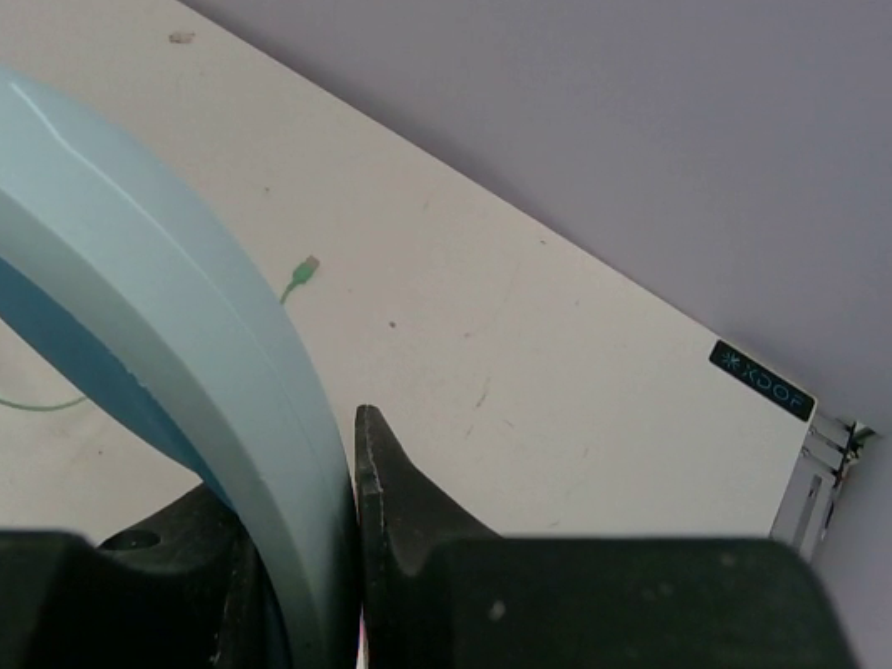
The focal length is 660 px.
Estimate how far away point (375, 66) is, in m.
0.732
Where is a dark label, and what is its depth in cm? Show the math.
Pixel: (725, 358)
Edge pixels: (714, 349), (812, 412)
Size in pixels = √((812 - 714)² + (412 - 349)²) = 117 px
Real size ≈ 11.3 cm
Depth = focal length · real size / size in pixels = 660 · 11.3 / 117 = 63.7 cm
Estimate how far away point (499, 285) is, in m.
0.684
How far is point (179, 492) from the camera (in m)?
0.540
